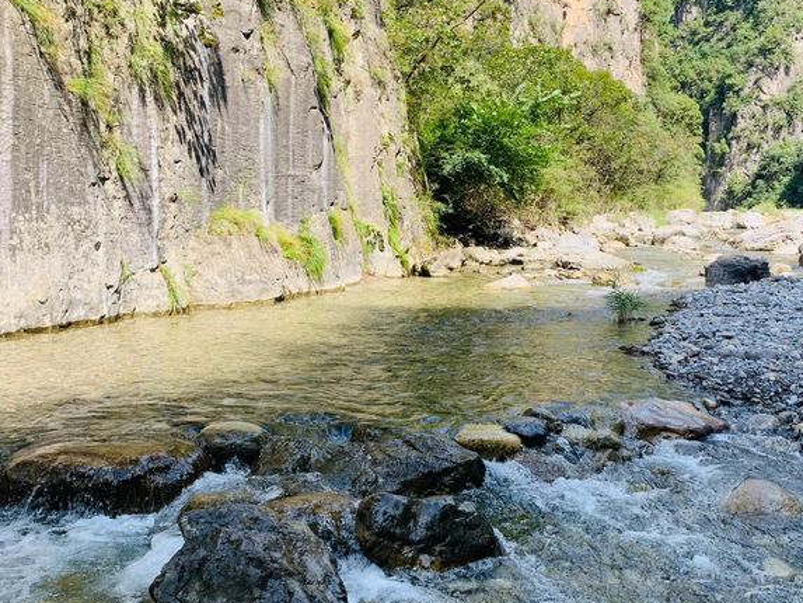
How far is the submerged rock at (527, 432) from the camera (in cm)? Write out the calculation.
Edge pixels: (505, 429), (548, 429)
Physical size ≈ 36.8 cm
Size in the image = 548 − 505 = 43 px
Focal length ≈ 740 px
Depth = focal length × physical size ÷ size in the image = 740 × 36.8 ÷ 43 = 633.3 cm
